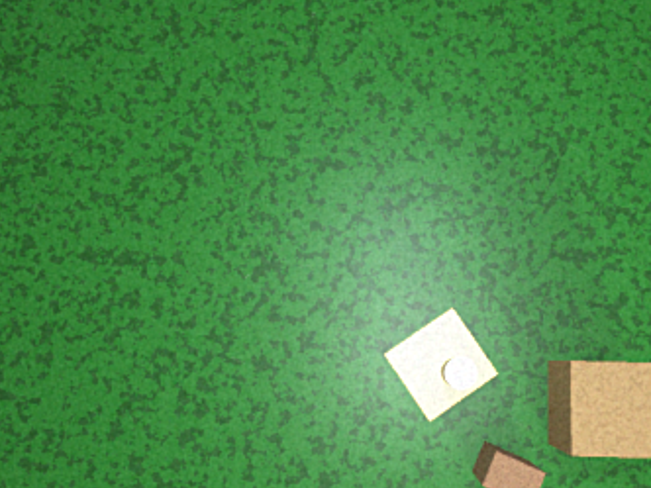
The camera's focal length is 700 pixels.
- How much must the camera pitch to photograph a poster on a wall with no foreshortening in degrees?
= 79
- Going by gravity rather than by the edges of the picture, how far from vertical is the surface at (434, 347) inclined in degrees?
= 90
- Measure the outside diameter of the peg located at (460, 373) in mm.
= 26
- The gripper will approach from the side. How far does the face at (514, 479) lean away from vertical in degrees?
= 90
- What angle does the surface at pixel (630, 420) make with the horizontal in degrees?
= 0
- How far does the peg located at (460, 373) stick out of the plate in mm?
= 57
